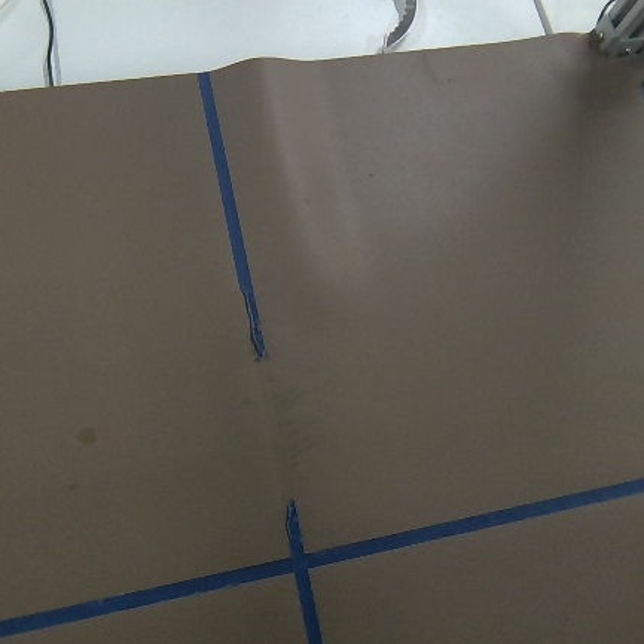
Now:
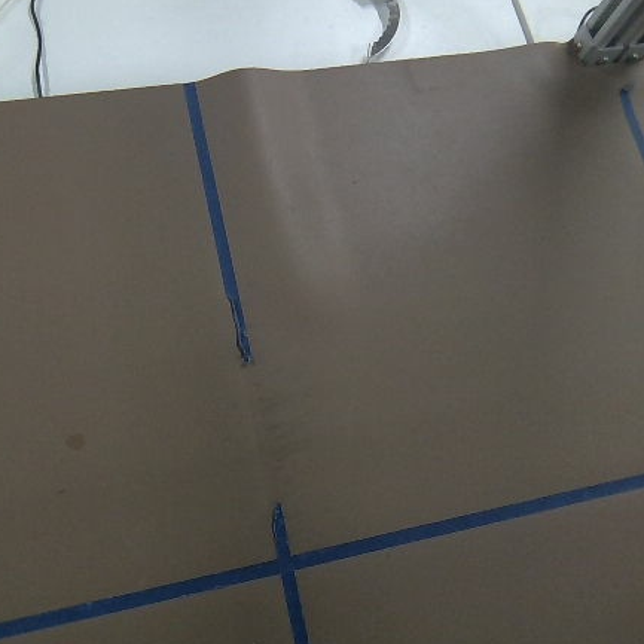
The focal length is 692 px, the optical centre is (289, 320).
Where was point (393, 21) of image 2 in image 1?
[409, 11]
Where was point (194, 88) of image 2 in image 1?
[208, 78]
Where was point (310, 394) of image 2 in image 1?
[324, 390]
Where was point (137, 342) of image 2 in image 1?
[149, 336]
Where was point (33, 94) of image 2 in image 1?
[44, 83]
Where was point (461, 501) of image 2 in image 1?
[478, 500]
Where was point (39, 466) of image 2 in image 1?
[50, 460]
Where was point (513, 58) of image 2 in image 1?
[533, 49]
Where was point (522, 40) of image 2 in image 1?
[541, 31]
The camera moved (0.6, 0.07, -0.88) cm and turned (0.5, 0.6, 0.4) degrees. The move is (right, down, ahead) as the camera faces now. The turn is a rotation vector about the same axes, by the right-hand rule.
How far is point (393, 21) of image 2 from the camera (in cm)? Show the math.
Same point in image 1: (409, 11)
Lens distortion: small
With the camera's turn undone = (409, 11) rotated by (-0.5, -0.6, -0.4) degrees = (399, 18)
Shift in x = 399 - 393 = 6 px, too small to triangulate
Depth by eye ~ 77.0 cm
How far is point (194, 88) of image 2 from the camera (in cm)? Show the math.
Same point in image 1: (208, 78)
Lens distortion: small
With the camera's turn undone = (208, 78) rotated by (-0.5, -0.6, -0.4) degrees = (199, 85)
Shift in x = 199 - 194 = 5 px, too small to triangulate
Depth by eye ~ 59.7 cm
